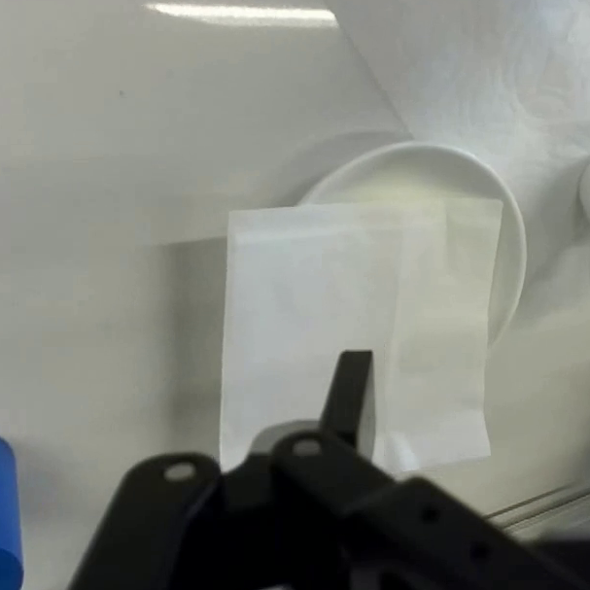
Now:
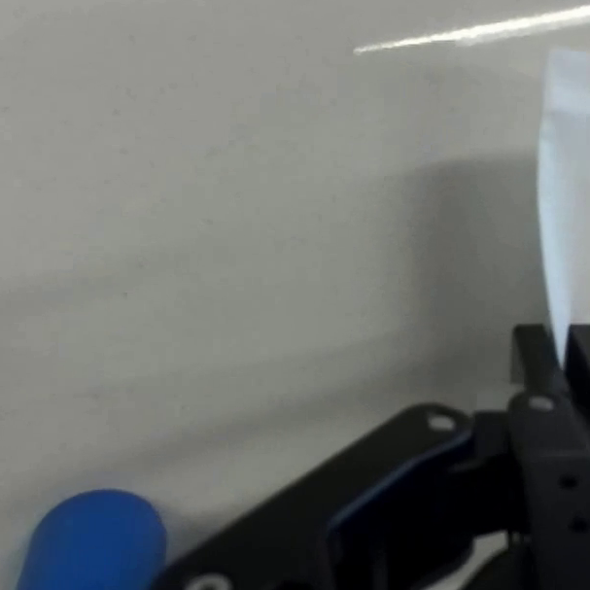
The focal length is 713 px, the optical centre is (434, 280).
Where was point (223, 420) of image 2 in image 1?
[66, 390]
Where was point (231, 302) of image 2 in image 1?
[85, 315]
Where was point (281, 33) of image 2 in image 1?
[145, 153]
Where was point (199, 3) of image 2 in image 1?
[93, 130]
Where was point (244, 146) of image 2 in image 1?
[109, 218]
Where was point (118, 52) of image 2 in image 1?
[33, 154]
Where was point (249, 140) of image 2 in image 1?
[113, 215]
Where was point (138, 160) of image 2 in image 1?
[35, 221]
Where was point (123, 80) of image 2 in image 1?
[34, 171]
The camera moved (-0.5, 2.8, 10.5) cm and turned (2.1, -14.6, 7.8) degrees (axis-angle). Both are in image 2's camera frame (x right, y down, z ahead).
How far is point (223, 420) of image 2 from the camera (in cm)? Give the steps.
Match in image 1: (66, 390)
Lens distortion: small
Without the rotation = (66, 390) rotated by (-2.1, 14.6, -7.8) degrees = (289, 440)
Disparity in x = 289 − 223 = 66 px
Pixels from centre = 289 − 434 = -145 px
Depth = (focal length × move right − pixels from centre × move ahead) ÷ disparity = (713 × (-0.5) − (-145) × 10.5) ÷ 66 = (-356.5 − (-1522.5)) ÷ 66 = 1166 ÷ 66 = 17.7 cm
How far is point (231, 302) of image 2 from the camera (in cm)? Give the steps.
Match in image 1: (85, 315)
Lens distortion: small
Without the rotation = (85, 315) rotated by (-2.1, 14.6, -7.8) degrees = (297, 369)
Disparity in y = 369 − 302 = 67 px
Pixels from centre = 369 − 280 = 89 px
Depth = (focal length × move down − pixels from centre × move ahead) ÷ disparity = (713 × 2.8 − 89 × 10.5) ÷ 67 = (1996.4 − 934.5) ÷ 67 = 1061.9 ÷ 67 = 15.8 cm
